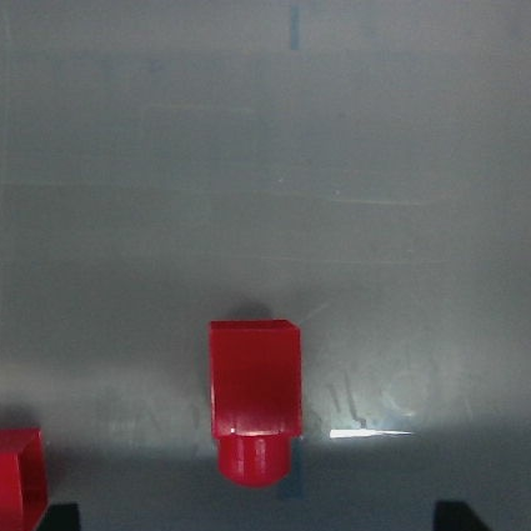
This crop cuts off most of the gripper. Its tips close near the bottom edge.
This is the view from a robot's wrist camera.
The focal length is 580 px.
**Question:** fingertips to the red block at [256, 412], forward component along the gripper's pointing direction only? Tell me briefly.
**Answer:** About 3.5cm along the axis.

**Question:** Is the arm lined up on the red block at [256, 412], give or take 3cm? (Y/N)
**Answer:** Y.

